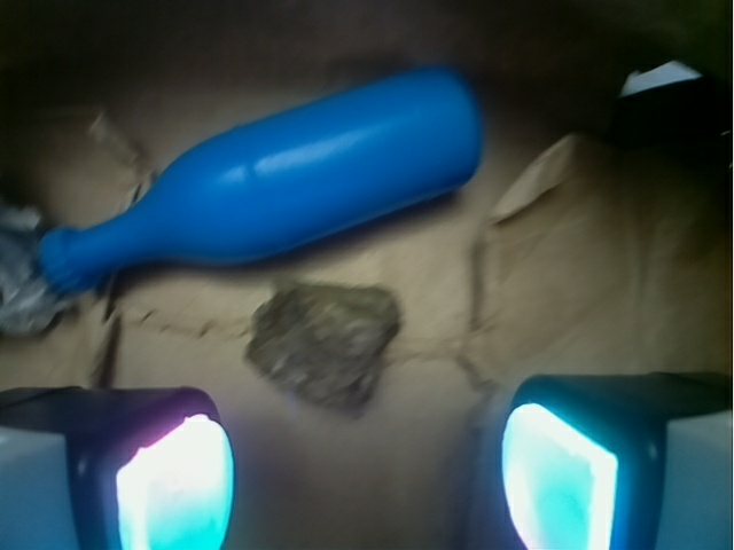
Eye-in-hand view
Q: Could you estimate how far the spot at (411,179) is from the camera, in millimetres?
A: 93 millimetres
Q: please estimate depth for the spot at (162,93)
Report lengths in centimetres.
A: 11.2 centimetres
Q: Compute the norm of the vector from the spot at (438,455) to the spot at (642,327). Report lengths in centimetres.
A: 7.2 centimetres
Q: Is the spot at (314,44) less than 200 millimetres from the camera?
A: yes
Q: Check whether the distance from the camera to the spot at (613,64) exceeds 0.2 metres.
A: no
